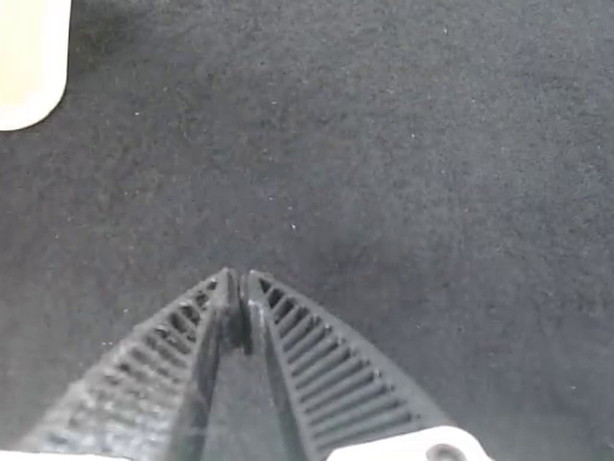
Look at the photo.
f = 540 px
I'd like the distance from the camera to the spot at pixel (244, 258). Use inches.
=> 6.7 in
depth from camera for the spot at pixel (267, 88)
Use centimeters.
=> 18.5 cm
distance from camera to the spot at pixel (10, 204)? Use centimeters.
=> 17.2 cm
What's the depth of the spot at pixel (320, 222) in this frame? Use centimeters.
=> 17.3 cm
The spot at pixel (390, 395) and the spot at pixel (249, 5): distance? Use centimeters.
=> 15.2 cm
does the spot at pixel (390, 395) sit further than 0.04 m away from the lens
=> yes
